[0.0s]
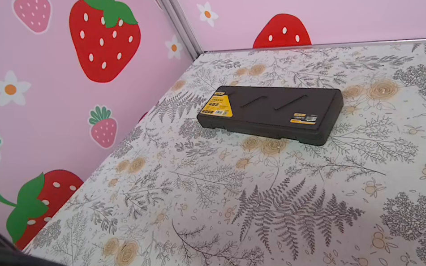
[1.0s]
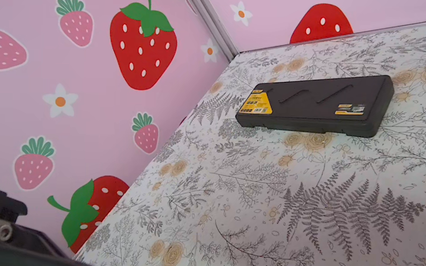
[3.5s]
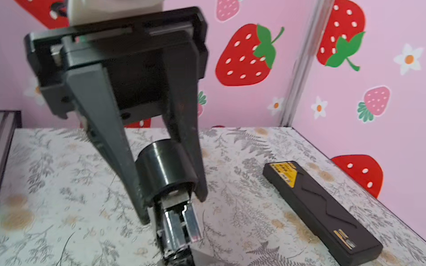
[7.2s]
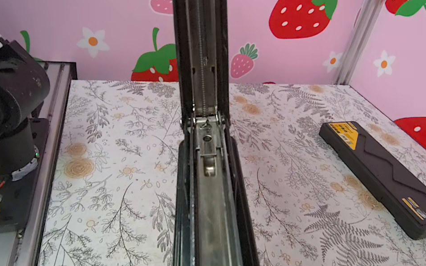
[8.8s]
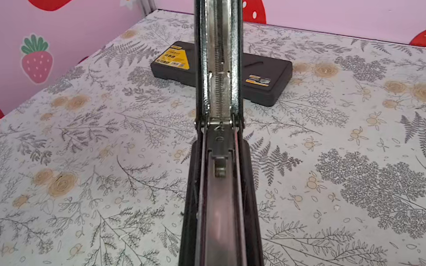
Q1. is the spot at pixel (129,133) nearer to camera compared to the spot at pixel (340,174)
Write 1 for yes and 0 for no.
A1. 0

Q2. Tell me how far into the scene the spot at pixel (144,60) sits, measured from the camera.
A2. 625 mm.

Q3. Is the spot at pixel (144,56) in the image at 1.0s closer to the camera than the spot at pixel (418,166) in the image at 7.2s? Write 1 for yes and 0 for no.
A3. 0

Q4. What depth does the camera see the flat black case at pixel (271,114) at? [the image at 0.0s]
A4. 471 mm.

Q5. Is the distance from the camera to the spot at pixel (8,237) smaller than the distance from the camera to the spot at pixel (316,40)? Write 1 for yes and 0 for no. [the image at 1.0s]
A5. 1

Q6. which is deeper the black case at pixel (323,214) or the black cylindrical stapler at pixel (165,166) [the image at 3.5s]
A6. The black case.

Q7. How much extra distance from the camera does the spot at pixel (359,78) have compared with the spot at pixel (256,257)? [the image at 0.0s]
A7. 121 mm.

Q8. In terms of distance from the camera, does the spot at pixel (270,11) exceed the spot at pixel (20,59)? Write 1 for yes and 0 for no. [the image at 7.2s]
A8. 1

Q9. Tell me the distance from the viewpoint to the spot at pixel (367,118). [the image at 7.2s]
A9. 700 mm.

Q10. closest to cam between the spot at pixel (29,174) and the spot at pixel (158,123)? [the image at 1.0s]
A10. The spot at pixel (29,174).

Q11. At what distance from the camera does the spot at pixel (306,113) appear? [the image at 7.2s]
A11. 674 mm.

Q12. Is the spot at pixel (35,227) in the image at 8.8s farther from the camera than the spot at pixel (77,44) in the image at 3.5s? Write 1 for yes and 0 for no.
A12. 1

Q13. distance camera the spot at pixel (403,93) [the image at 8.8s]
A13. 430 mm.

